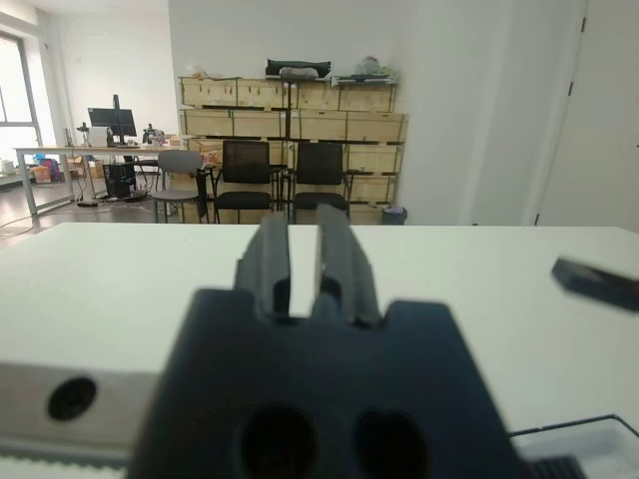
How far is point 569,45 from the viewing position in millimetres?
1649

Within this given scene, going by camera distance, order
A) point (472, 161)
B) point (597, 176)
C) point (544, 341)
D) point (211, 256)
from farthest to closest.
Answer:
1. point (472, 161)
2. point (597, 176)
3. point (211, 256)
4. point (544, 341)

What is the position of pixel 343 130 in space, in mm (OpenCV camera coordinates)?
(336, -889, 2360)

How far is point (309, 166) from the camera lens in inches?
91.86

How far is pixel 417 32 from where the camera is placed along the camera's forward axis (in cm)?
214.4

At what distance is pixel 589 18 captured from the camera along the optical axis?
1.554 metres

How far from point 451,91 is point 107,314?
2.417 m

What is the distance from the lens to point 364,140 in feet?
7.815

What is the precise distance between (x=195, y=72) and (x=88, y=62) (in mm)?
2006

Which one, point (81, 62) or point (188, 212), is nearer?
point (188, 212)

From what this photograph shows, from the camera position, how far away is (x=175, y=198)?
2.034 m

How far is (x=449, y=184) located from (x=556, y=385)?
7.199 ft

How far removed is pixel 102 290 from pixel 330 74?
2550 mm

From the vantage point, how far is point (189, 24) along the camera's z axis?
232.2 centimetres

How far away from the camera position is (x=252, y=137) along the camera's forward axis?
2.408 m

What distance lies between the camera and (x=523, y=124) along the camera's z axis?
1855mm

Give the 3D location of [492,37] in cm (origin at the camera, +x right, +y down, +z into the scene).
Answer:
(121.8, -130.2, 185.3)

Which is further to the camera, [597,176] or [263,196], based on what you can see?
[263,196]

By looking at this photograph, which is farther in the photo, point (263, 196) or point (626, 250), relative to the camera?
point (263, 196)

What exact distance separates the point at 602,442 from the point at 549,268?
405 millimetres

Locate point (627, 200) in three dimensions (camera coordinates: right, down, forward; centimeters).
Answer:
(150.1, -18.9, 130.7)

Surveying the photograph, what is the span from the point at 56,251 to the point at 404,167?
91.13 inches

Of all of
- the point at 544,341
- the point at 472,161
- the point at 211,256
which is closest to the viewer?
the point at 544,341
